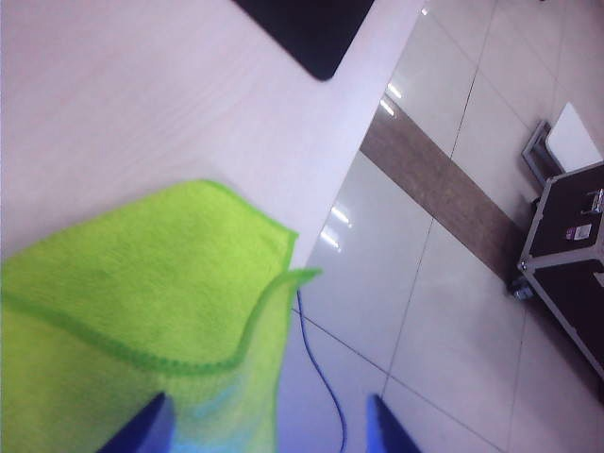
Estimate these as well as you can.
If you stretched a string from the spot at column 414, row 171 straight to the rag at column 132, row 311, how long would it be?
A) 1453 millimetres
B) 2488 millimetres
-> A
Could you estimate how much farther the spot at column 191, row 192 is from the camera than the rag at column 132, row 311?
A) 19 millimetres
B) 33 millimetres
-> B
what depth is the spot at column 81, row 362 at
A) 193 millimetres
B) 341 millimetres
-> A
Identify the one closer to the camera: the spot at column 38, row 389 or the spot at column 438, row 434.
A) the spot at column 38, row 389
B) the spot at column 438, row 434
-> A
